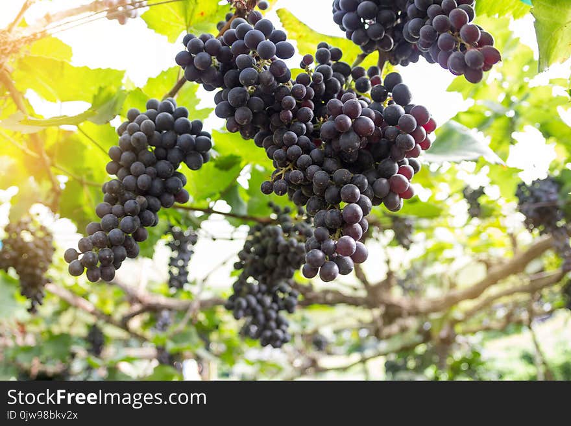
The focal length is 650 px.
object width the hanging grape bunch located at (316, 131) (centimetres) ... 13.4
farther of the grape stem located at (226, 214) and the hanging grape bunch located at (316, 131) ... grape stem
